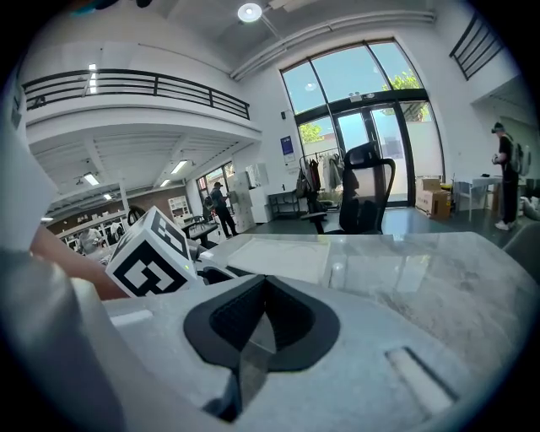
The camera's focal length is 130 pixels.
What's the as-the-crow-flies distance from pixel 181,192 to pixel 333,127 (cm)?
About 596.9 centimetres apart.
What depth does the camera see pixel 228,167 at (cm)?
The depth is 443.9 centimetres.
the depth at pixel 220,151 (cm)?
410.5 centimetres or so.
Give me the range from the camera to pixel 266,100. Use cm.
Approximately 293.2 centimetres.
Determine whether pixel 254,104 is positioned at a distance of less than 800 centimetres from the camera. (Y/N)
Y.
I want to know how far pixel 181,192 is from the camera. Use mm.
Depth: 4929 millimetres.
